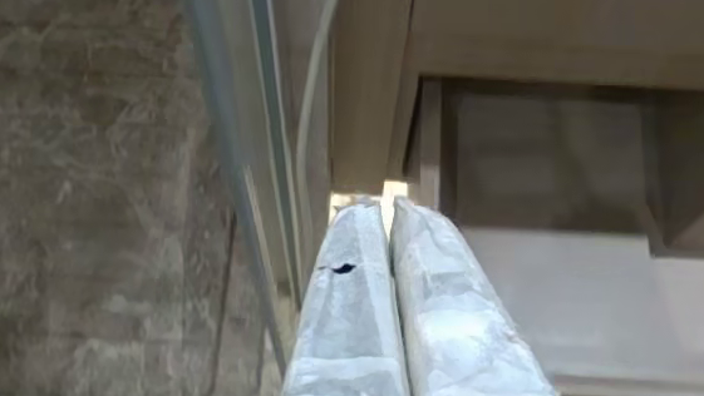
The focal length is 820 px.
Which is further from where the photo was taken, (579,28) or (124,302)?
(124,302)

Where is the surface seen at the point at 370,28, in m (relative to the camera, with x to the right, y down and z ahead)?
(0.011, -0.117, 0.571)

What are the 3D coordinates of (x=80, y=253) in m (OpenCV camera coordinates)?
(-0.316, 0.064, 0.924)

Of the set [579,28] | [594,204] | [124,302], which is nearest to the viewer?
[579,28]

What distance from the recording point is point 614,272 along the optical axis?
75.9cm

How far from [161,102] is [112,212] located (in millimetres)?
157

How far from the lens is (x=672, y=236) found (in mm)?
739

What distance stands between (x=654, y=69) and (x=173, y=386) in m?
0.57

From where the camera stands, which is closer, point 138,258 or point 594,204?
point 594,204

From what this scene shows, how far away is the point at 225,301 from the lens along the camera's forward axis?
0.92 m

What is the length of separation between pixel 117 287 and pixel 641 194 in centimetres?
56.5

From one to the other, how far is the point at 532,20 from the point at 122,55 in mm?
633

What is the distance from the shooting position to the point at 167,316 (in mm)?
903

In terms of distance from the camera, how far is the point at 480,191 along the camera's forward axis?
0.77 metres

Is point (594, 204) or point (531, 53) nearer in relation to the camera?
point (531, 53)

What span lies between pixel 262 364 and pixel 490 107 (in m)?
0.37

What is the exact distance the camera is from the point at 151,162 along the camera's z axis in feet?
3.22

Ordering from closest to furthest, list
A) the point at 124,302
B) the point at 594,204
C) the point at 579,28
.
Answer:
the point at 579,28 → the point at 594,204 → the point at 124,302

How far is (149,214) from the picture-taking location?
95.2cm

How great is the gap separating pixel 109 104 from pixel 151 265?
8.69 inches

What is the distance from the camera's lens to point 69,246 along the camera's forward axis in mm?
927

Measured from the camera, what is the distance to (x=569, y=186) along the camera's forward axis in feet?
2.56

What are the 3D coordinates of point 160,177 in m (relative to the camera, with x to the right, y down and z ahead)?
(-0.234, -0.026, 0.973)
